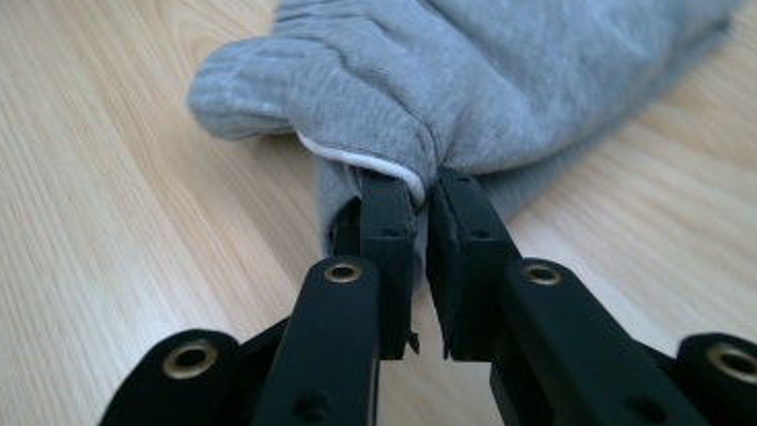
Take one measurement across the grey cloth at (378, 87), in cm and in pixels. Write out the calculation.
Actual size ~ 16.4 cm
Endpoints: (192, 87), (665, 87)
Size in pixels = 665 - 192 = 473 px
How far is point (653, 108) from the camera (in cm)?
16.0
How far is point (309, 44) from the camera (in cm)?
13.9
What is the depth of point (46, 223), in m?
0.146
